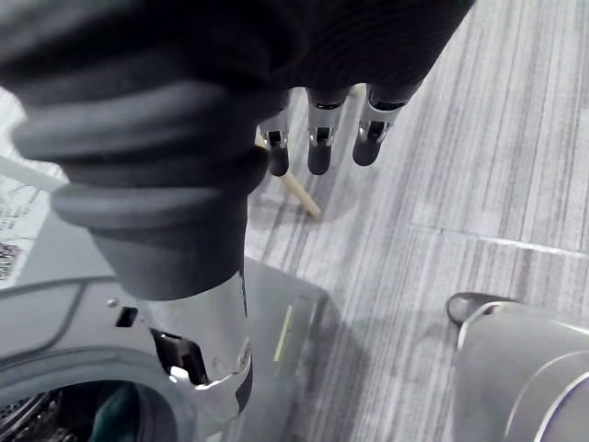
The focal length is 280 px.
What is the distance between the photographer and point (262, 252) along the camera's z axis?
2.266 ft

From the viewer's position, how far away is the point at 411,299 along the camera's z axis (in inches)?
20.45

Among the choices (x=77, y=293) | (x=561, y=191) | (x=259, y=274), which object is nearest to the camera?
(x=77, y=293)

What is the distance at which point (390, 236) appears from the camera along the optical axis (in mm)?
571

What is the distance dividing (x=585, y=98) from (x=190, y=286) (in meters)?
0.768

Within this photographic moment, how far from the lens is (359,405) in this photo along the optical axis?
1.657 ft

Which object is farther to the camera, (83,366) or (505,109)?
(505,109)

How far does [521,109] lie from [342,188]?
37.2 cm

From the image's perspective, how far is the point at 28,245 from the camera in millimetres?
165

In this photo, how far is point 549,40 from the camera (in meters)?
0.555

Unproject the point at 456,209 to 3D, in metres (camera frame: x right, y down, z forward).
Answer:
(0.325, -0.043, 0.535)

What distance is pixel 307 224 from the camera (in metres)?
0.661

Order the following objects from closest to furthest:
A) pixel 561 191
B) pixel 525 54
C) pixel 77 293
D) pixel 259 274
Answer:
pixel 77 293 < pixel 259 274 < pixel 561 191 < pixel 525 54

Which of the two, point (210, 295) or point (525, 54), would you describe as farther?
point (525, 54)

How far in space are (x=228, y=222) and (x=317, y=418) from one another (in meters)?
0.598

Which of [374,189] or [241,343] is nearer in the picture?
[241,343]

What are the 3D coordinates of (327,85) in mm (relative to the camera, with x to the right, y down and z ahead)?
(10, -35, 67)

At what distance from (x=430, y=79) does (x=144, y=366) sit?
76.5 centimetres

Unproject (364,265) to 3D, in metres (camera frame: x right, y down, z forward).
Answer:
(0.162, 0.069, 0.575)

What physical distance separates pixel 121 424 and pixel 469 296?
0.533 meters

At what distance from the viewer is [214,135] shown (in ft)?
0.143

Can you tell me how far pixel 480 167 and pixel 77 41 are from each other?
654 millimetres

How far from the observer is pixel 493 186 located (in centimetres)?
52.0
